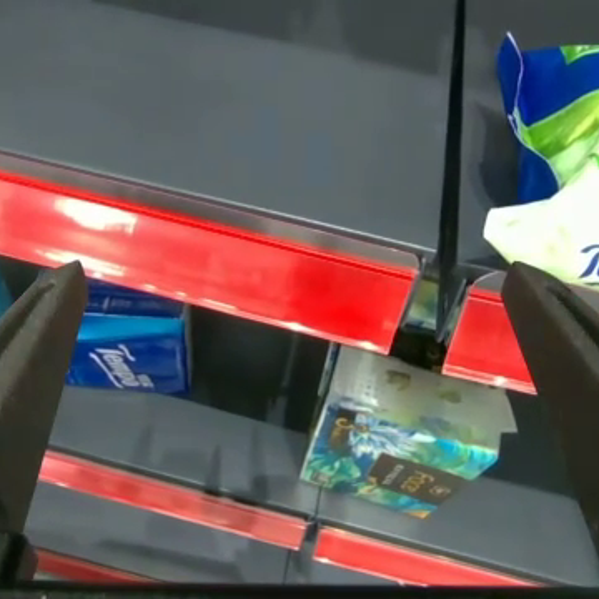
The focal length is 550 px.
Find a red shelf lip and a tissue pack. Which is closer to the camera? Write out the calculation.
Red shelf lip: at (79, 475), depth ≈ 60.6 cm
Tissue pack: at (411, 423), depth ≈ 42.9 cm
Comparison: 42.9 < 60.6
Closer: tissue pack
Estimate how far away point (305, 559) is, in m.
0.59
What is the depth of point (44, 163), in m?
0.25
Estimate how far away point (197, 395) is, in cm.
64.4
